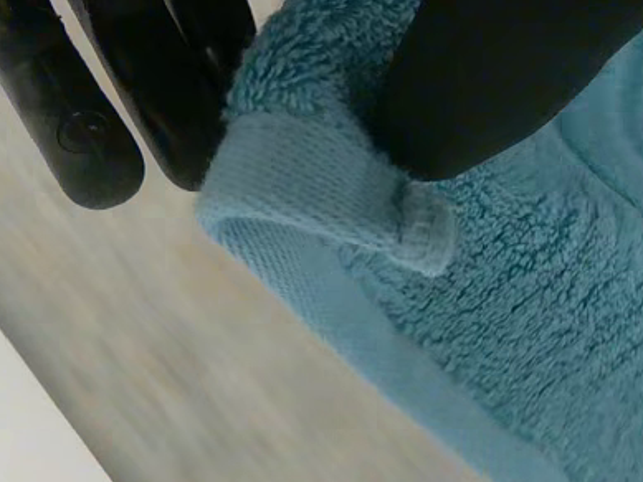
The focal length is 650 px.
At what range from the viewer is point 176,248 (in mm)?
566

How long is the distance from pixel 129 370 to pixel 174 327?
0.176ft

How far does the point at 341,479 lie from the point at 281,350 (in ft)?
0.372

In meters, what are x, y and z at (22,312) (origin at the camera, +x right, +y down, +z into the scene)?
(-0.268, 0.065, 0.567)

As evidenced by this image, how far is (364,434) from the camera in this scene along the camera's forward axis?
0.545 metres

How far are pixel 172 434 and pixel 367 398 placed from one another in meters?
0.167

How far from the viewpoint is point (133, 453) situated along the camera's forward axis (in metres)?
0.553

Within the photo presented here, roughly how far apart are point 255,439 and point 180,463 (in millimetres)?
66

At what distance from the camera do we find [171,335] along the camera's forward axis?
560mm

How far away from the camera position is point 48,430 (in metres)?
0.533

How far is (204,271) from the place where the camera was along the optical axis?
563 millimetres

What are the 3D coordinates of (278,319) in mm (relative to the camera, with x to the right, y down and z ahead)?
(-37, 66, 556)

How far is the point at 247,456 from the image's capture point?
1.800ft

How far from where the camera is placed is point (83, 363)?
1.842 feet

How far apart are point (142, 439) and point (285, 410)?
0.125 metres

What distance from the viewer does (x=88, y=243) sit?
57.0 centimetres

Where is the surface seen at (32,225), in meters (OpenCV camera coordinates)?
(-0.264, -0.014, 0.574)

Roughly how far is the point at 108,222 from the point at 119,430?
0.181 meters
